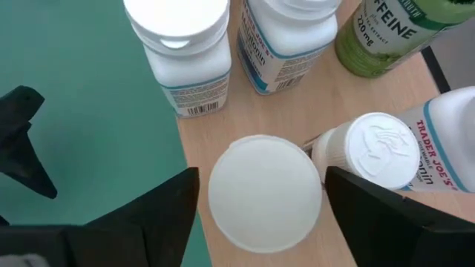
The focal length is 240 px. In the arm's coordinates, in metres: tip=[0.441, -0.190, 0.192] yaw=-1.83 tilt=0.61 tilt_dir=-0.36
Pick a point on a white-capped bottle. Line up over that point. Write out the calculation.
White-capped bottle: at (265, 190)
Going straight down, the gripper lands at: (261, 175)
Gap right in the image: about -0.001 m
Gap up in the image: about -0.008 m
Image right, in the arm's axes = (cos(yaw), sin(yaw)) = (cos(-1.83), sin(-1.83)) = (-0.256, -0.967)
Image up, in the arm's axes = (-sin(yaw), cos(yaw)) = (0.967, -0.256)
Move = gap right * image right + gap up * image up = -0.001 * (-0.256, -0.967) + (-0.008) * (0.967, -0.256) = (-0.007, 0.003) m
Goal = tip + move = (0.441, -0.190) + (-0.007, 0.003) = (0.434, -0.187) m
Distance to move = sqrt((-0.007)^2 + 0.003^2) = 0.008 m
Lined up before moving (within 0.02 m)? 0.008 < 0.02, so yes
